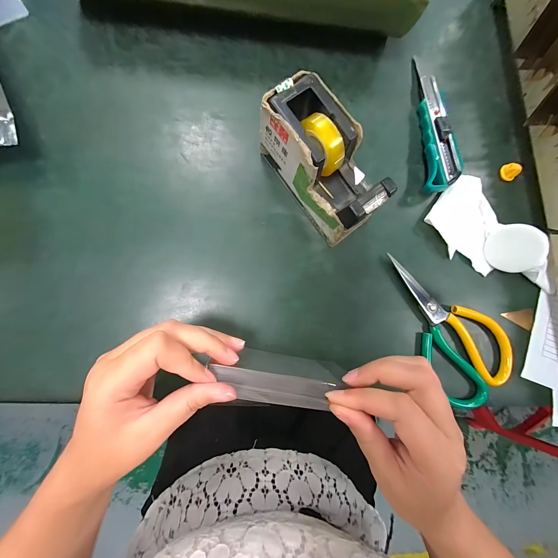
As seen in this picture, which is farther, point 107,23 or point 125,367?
point 107,23

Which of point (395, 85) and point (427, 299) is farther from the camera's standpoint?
point (395, 85)

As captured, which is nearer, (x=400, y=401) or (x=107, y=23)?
(x=400, y=401)

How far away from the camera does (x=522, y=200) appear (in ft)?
1.057

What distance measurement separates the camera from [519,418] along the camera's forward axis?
0.984 m

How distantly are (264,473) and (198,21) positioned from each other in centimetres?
55.9

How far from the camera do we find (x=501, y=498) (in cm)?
101.1

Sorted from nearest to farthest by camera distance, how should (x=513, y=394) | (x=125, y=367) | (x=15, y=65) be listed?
(x=125, y=367) → (x=15, y=65) → (x=513, y=394)

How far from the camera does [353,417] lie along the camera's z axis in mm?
168

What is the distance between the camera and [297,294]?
0.281 m

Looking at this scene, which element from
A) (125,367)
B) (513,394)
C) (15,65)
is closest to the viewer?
(125,367)

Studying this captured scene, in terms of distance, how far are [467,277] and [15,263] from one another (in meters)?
0.486

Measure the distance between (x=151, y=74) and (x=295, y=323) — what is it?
31.5cm

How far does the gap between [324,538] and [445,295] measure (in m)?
0.277

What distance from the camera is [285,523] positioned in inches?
9.19

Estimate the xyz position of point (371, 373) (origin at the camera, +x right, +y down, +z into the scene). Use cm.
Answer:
(6.5, 6.6, 17.6)

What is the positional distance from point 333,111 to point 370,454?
26.5 centimetres

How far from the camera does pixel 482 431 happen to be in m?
1.028

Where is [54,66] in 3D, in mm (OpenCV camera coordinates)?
(-234, -221, 264)

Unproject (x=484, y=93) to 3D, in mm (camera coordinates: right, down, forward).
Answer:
(274, -248, 337)

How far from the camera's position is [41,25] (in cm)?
26.6

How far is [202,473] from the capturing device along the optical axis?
1.104 feet

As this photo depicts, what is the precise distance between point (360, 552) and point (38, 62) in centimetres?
56.2
